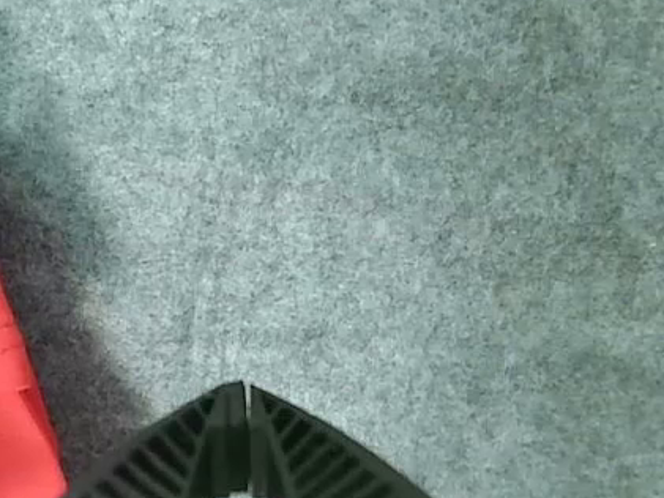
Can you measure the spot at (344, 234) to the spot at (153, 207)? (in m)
About 0.063 m apart.
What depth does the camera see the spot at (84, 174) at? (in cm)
22.7 cm.
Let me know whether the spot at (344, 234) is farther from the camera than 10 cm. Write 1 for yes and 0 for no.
1
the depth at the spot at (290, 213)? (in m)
0.233 m, roughly.
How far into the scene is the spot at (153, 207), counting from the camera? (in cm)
That's 22.9 cm.
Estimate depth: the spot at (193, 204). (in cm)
Roughly 23.0 cm from the viewpoint.
